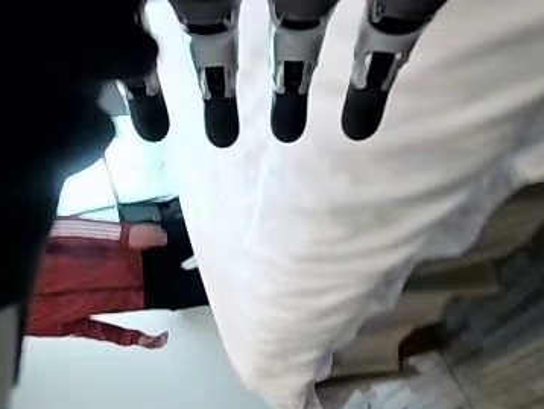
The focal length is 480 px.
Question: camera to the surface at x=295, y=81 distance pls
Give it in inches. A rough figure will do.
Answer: It's about 6 inches away.

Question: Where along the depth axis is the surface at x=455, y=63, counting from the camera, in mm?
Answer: Around 288 millimeters.

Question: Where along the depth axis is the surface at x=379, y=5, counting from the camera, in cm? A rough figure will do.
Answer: Its depth is about 11 centimeters.

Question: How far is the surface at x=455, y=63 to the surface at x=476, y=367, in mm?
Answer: I'd say 993 millimeters.

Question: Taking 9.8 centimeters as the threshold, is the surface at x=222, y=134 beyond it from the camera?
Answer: Yes

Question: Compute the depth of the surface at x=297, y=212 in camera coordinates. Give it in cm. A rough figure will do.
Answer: Roughly 44 centimeters.

